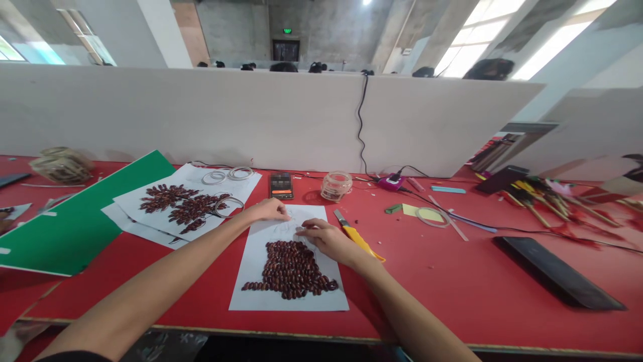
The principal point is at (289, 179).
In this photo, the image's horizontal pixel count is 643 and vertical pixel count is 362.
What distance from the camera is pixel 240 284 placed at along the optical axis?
12.18 inches

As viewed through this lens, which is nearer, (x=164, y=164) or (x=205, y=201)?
(x=205, y=201)

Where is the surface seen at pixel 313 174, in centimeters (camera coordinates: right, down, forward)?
(9.7, -2.6, 63.2)

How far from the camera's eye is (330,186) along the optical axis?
46.1cm

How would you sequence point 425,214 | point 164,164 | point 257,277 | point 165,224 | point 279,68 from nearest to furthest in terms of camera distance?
point 257,277
point 165,224
point 425,214
point 164,164
point 279,68

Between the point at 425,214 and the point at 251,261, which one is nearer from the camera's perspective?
the point at 251,261

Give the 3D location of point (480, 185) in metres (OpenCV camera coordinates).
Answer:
(0.757, 0.034, 0.621)

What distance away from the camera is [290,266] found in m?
0.340

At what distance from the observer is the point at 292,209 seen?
47.3cm

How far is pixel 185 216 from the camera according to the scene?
0.440m

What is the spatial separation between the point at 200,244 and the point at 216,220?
18.8 cm

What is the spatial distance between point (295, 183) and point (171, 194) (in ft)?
1.356

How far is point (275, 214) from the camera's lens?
38.8 centimetres

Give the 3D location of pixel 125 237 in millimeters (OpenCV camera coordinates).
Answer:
(-407, 191, 390)

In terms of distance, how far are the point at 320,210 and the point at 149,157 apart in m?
0.578

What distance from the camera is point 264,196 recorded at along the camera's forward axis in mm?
526

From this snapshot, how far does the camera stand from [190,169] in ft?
2.060

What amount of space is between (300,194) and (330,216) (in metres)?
0.133

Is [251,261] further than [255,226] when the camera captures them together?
No

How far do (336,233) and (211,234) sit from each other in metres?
0.242

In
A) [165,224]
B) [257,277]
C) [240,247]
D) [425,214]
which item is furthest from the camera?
[425,214]

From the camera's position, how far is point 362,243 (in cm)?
37.1

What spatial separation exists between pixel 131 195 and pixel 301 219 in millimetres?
478
